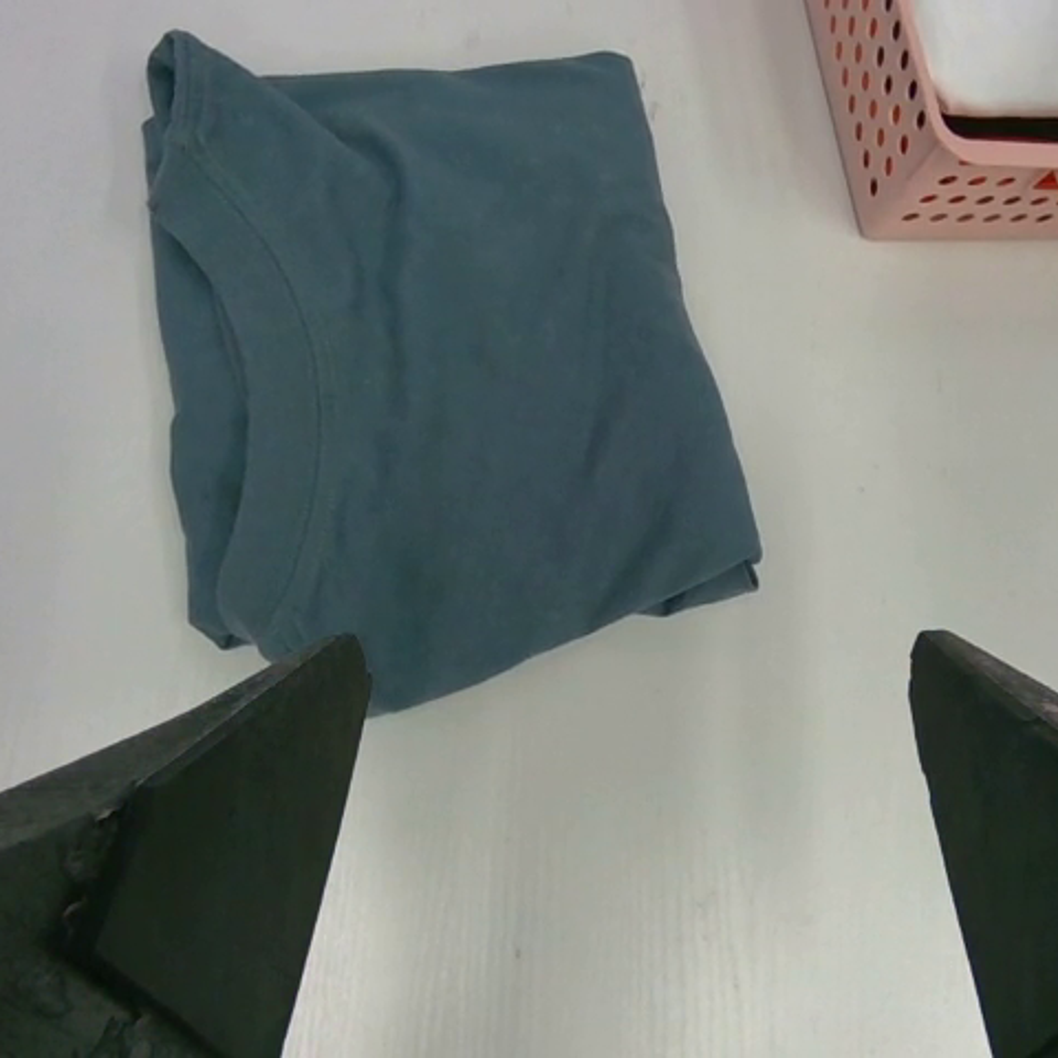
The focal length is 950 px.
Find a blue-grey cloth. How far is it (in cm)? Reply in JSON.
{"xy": [459, 474], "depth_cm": 35.0}
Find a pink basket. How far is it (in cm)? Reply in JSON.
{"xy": [940, 186], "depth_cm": 41.2}
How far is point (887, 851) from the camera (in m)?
0.381
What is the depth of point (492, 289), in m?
0.365
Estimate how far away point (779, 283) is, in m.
0.436
